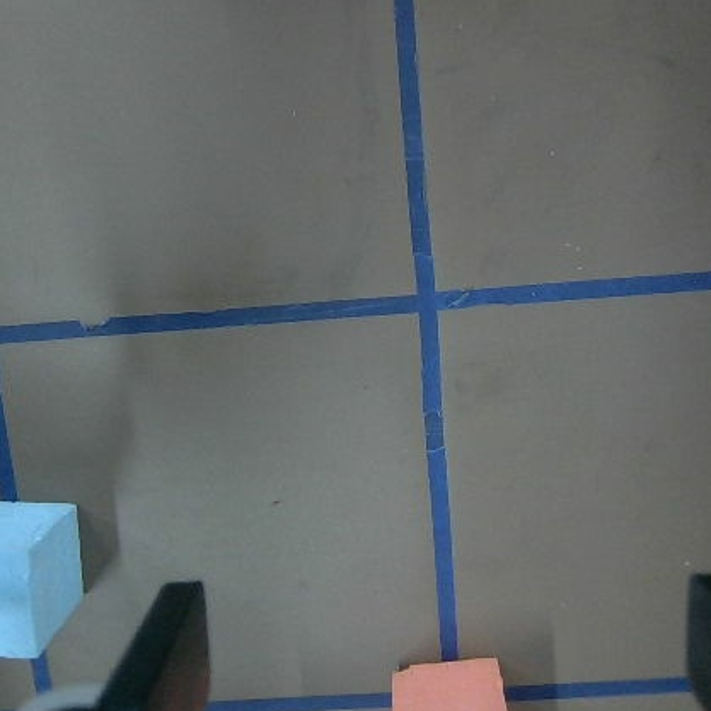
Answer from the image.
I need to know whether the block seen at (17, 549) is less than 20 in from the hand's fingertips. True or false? True.
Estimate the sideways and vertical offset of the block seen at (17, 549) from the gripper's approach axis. Left by 7.7 in, then down by 3.5 in.
